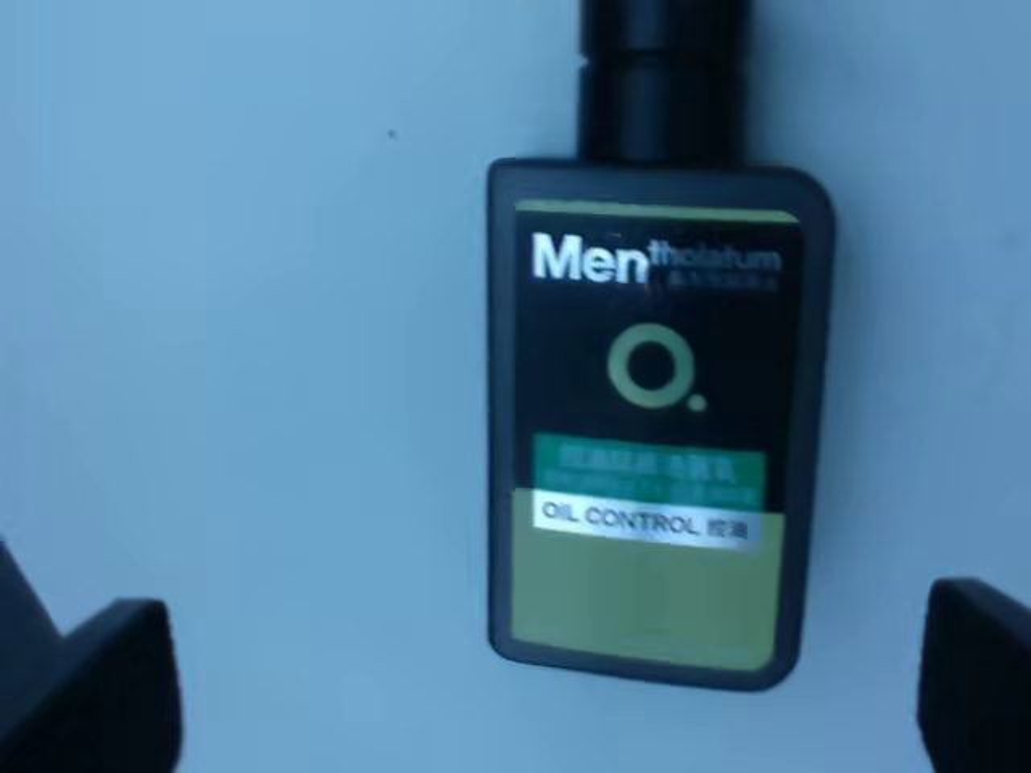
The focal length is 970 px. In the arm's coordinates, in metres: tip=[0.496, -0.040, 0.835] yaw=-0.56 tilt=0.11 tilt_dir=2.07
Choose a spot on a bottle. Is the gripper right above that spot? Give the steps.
Bottle: pixel (654, 419)
Spot straight below the gripper: (568, 443)
Error right in the image ≈ 0.015 m
Error up in the image ≈ 0.006 m
Image right, in the arm's axes = (cos(yaw), sin(yaw)) = (cos(-0.56), sin(-0.56)) = (0.847, -0.531)
Image up, in the arm's axes = (-sin(yaw), cos(yaw)) = (0.531, 0.847)
Move = error right × image right + error up × image up = 0.015 × (0.847, -0.531) + 0.006 × (0.531, 0.847) = (0.016, -0.003) m
Target = tip + move = (0.496, -0.040) + (0.016, -0.003) = (0.512, -0.043) m
Length of the move = √(0.016² + (-0.003)²) = 0.016 m
Lined up (within 0.02 m)? 0.016 < 0.02, so yes
